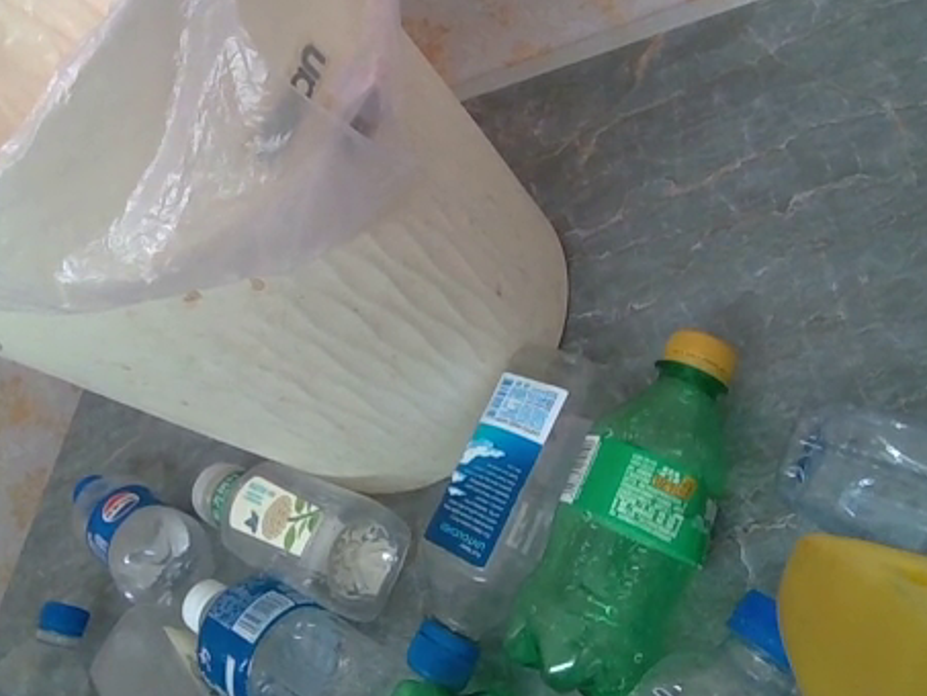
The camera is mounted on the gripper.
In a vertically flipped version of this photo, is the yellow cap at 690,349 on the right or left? right
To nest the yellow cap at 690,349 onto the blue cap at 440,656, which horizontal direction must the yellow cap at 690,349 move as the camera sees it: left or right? left
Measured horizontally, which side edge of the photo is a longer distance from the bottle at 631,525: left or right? left
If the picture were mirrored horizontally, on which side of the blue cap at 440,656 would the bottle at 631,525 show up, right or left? left
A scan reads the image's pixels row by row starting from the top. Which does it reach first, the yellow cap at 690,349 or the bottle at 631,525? the yellow cap
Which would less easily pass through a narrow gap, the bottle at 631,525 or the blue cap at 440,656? the bottle
